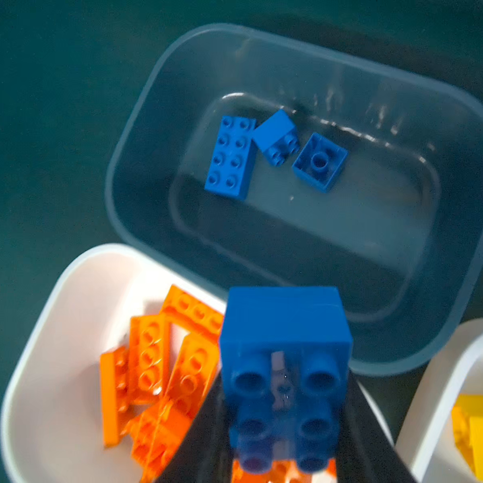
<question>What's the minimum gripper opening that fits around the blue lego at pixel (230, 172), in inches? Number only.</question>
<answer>1.4</answer>
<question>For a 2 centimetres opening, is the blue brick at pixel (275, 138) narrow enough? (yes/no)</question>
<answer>no</answer>
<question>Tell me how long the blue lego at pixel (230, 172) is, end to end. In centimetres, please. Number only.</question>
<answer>6.3</answer>
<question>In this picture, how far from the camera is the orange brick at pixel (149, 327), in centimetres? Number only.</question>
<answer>23.1</answer>
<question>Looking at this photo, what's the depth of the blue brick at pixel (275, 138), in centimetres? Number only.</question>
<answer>21.0</answer>
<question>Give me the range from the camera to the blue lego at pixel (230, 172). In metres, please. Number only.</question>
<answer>0.225</answer>
